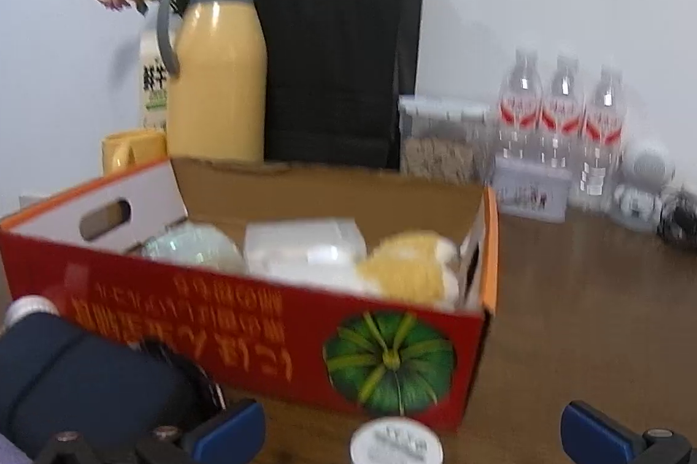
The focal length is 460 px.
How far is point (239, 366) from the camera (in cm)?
22.0
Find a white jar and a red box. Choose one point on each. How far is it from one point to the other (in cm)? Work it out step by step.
White jar: pixel (397, 458), depth ≈ 19.2 cm
Red box: pixel (267, 320), depth ≈ 20.1 cm
Gap across the image ≈ 8.5 cm
Depth gap = 20.1 − 19.2 = 0.9 cm
Total distance = √(gap across the image² + depth gap²) = √(8.5² + 0.9²) = 8.5 cm
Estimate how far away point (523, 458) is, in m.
0.210
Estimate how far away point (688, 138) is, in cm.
59.9
